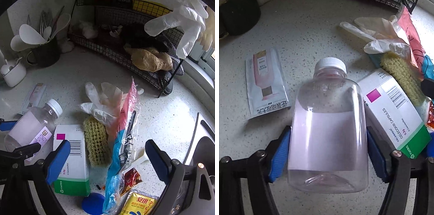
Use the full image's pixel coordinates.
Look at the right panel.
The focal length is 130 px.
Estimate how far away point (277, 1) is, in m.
0.229
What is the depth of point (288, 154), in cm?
9.0
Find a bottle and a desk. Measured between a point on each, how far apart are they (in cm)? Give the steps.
Bottle: at (328, 130), depth ≈ 9.5 cm
Desk: at (304, 35), depth ≈ 19.8 cm
Gap in the image plane ≈ 12.9 cm
Depth gap = 19.8 - 9.5 = 10.3 cm
Total distance = √(gap in the image plane² + depth gap²) = √(12.9² + 10.3²) = 16.5 cm
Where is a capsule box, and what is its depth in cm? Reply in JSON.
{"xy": [395, 116], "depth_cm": 13.9}
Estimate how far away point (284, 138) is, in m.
0.091
